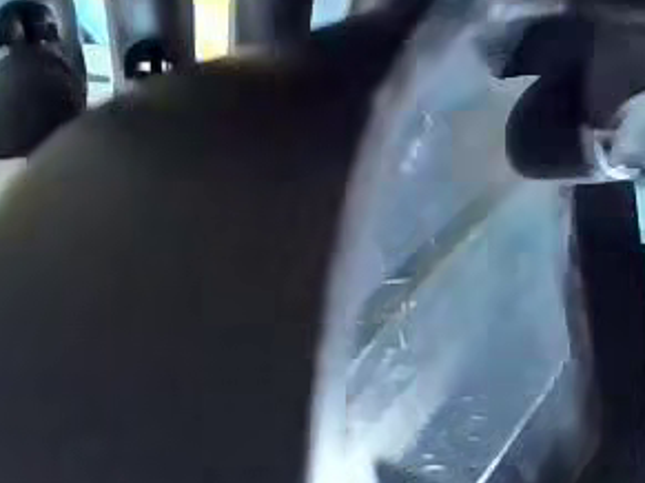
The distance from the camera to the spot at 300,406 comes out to 6.1 cm.
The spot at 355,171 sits 6.5 cm from the camera.
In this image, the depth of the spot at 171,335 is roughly 6.6 cm.
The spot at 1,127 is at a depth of 10.2 cm.
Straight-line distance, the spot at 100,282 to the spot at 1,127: 4.8 cm.
